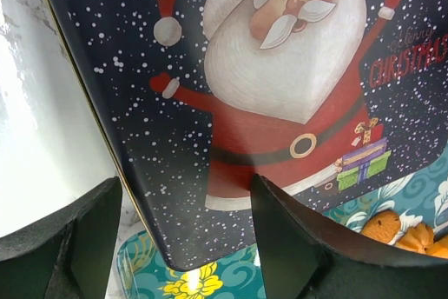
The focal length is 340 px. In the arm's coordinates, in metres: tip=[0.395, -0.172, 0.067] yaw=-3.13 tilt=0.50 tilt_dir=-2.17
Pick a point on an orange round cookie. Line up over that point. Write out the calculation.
Orange round cookie: pixel (383, 227)
Spot straight below the gripper: (184, 184)
Error right in the picture ≈ 0.197 m
Error up in the picture ≈ -0.120 m
Picture right, in the arm's axes = (cos(yaw), sin(yaw)) = (cos(-3.13), sin(-3.13)) = (-1.000, -0.012)
Picture up, in the arm's axes = (-sin(yaw), cos(yaw)) = (0.012, -1.000)
Move = error right * picture right + error up * picture up = 0.197 * (-1.000, -0.012) + (-0.120) * (0.012, -1.000) = (-0.198, 0.118) m
New position = tip + move = (0.395, -0.172) + (-0.198, 0.118) = (0.197, -0.054) m
Length of the move = sqrt((-0.198)^2 + 0.118^2) = 0.230 m
Lined up before the move (within 0.02 m)? 0.230 >= 0.02, so no
